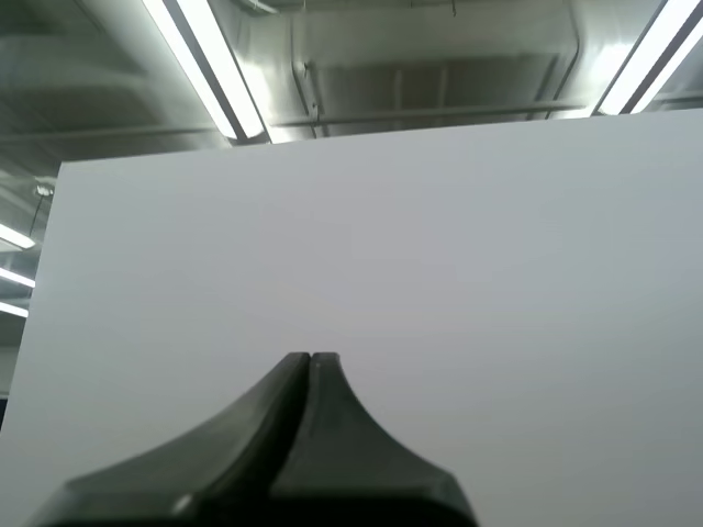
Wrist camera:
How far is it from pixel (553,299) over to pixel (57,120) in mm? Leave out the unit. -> 3125
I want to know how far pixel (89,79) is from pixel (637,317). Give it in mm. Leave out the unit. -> 2751
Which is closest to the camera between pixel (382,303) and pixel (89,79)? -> pixel (382,303)
